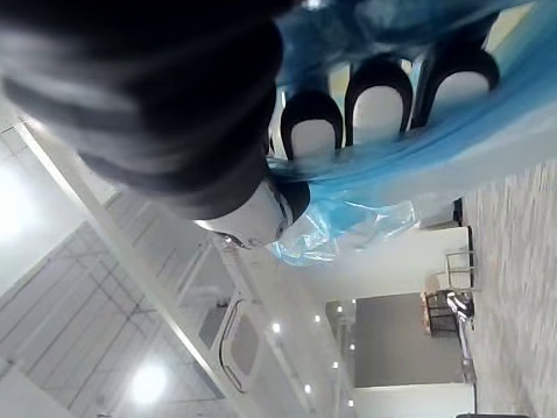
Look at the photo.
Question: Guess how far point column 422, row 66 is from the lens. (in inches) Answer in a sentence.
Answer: The range from the camera to point column 422, row 66 is 3.4 in.

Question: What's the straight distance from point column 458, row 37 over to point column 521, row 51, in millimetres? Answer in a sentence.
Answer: Measured in 3D, the distance from point column 458, row 37 to point column 521, row 51 is 17 mm.

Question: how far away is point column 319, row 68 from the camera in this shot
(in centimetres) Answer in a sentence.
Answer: The z-distance from the camera to point column 319, row 68 is 9.1 cm.

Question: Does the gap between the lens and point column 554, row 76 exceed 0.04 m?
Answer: yes

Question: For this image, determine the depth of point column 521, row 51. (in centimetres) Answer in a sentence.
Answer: Point column 521, row 51 has a depth from the camera of 8.1 cm.

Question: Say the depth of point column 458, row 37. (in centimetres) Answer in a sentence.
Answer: Point column 458, row 37 appears at a camera distance of 8.0 cm.

